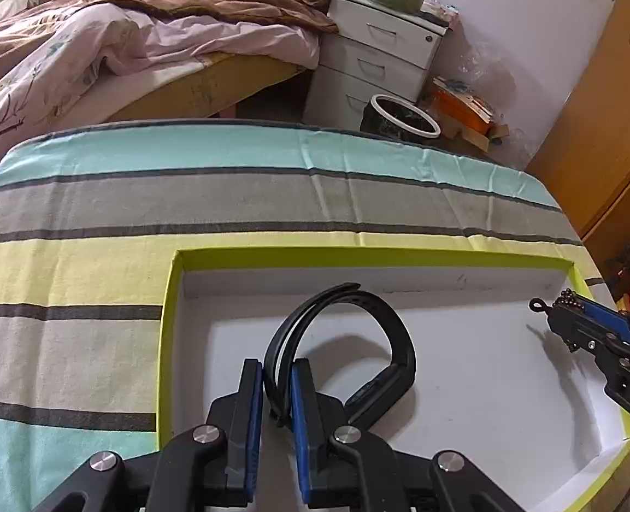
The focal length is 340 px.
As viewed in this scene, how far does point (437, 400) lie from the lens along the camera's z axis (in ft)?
0.48

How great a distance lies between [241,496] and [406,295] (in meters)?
0.14

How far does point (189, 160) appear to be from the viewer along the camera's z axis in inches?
8.23

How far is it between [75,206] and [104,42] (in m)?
0.47

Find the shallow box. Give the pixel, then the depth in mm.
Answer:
(474, 375), 160 mm

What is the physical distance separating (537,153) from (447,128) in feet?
1.73

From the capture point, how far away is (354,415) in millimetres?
111

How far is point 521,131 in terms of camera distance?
1.30 m

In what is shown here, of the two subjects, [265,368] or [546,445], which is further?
[546,445]

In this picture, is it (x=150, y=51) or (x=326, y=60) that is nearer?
(x=150, y=51)

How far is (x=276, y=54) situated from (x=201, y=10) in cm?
25.8

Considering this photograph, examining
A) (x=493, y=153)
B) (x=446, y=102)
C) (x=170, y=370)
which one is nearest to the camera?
(x=170, y=370)

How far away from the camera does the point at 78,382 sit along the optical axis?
10.8 centimetres

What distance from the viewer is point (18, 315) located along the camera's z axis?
114 mm

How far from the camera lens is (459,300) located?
0.622 feet

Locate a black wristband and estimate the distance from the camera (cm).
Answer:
(340, 337), 15.5 cm

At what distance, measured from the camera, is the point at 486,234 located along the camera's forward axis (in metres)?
0.25

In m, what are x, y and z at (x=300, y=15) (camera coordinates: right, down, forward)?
(-0.022, -0.792, 0.898)

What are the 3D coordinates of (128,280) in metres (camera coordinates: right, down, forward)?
(-0.091, 0.011, 0.146)
